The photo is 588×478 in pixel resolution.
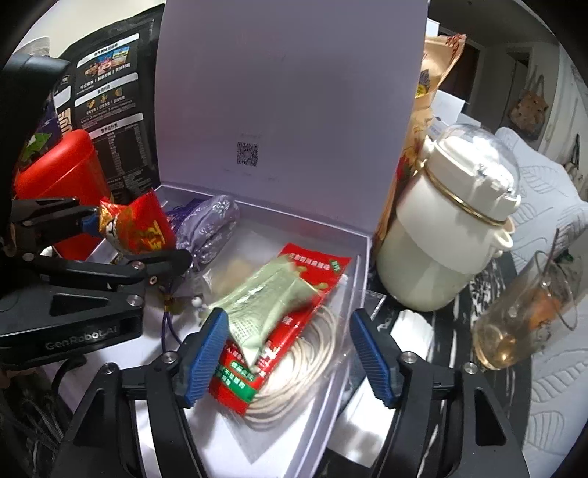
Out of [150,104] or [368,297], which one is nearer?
[368,297]

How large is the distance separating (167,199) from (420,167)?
240mm

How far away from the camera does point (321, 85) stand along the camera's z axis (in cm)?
11.7

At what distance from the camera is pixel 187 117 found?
0.16 metres

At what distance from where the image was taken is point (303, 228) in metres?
0.19

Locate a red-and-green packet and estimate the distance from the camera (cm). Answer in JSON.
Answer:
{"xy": [291, 323], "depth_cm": 13.6}

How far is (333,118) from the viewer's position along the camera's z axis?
0.13m

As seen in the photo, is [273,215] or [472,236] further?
[273,215]

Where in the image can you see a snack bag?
[433,74]

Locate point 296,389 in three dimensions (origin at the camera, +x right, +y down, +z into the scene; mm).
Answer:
(4, 79, 112)

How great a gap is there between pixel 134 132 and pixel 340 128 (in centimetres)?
21.5

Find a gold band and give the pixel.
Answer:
(454, 200)

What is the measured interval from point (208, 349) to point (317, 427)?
0.08 meters

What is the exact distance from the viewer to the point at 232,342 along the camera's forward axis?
0.13m

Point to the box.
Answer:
(227, 441)

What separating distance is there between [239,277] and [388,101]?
16.7 cm

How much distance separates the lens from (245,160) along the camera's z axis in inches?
6.62

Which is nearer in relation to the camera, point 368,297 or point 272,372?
point 272,372

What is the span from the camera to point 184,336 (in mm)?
162

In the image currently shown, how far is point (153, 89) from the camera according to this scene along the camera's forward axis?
0.16m

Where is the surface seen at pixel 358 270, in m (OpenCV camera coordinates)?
(0.051, 0.014, 0.161)
